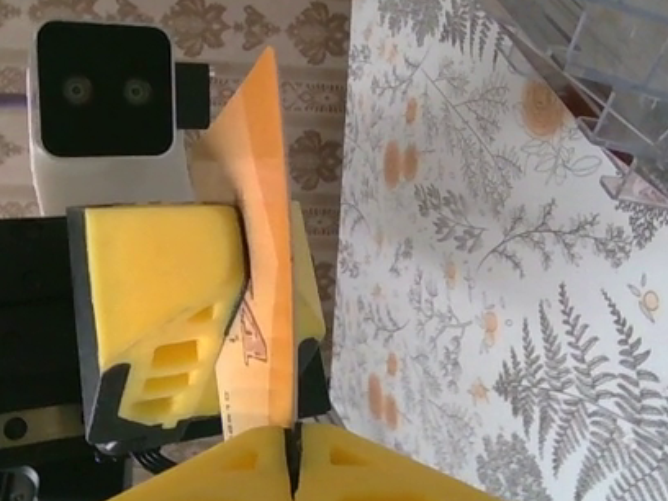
Question: Which is closer to where the photo was taken from, the spot at <649, 395> or the spot at <562, 401>?
Answer: spot at <649, 395>

Question: What's the distance from my viewpoint to the spot at <328, 185> in m? Round it.
Answer: 0.74

Question: How far back from the lens is the spot at <189, 267> in m? Round it.
Answer: 0.11

Question: what is distance of the spot at <534, 388> to the camera
Measure in m. Round it.
Answer: 0.33

